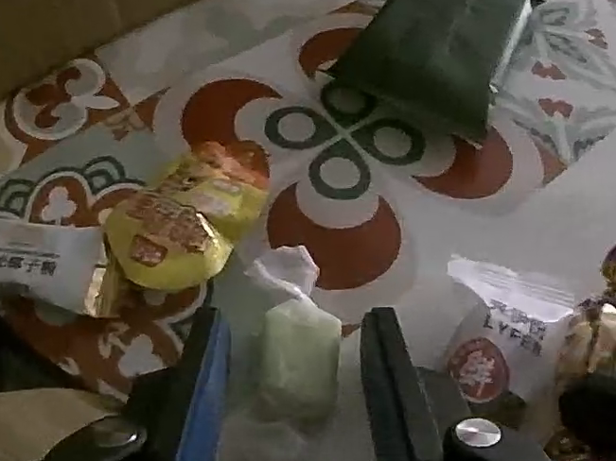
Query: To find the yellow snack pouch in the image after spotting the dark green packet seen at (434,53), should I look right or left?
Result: left
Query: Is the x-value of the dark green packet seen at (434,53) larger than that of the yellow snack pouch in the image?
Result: yes
